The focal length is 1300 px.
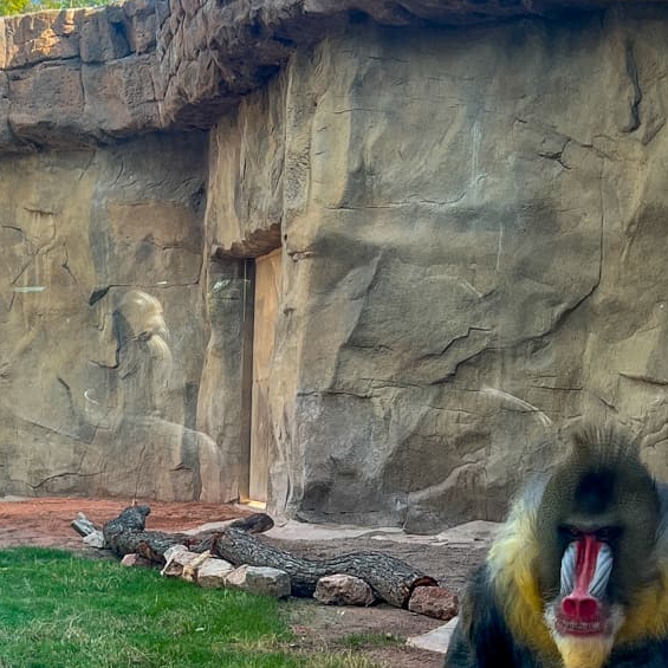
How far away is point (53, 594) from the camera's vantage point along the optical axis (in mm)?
10017

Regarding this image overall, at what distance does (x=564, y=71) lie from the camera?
15235 mm

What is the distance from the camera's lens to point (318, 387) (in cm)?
1572

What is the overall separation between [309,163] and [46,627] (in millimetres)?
8644

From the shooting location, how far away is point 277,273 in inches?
722

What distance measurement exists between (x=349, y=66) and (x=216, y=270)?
4968 millimetres

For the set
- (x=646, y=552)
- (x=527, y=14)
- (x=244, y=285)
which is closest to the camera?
(x=646, y=552)

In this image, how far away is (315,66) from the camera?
16220 mm

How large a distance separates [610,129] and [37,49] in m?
9.59

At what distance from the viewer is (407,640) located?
9159mm

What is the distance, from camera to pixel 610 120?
14.9m

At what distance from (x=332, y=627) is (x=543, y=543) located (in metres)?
6.42

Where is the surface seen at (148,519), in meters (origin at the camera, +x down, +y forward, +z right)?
(2.28, 15.82, -2.27)

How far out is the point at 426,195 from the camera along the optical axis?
15.6 meters

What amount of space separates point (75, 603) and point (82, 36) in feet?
40.7

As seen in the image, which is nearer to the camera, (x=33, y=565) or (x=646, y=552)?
(x=646, y=552)

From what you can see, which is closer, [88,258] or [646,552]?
[646,552]

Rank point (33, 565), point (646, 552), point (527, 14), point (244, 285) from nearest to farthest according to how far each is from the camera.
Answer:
point (646, 552) → point (33, 565) → point (527, 14) → point (244, 285)

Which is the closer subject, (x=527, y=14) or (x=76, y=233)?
(x=527, y=14)

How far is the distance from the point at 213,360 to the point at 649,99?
7936 mm

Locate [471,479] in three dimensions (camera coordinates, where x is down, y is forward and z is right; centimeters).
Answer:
(172, 1518, 162)

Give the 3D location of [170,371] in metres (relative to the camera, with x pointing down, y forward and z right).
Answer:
(0.61, 20.53, -2.57)

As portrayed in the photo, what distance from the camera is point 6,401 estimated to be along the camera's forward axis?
842 inches
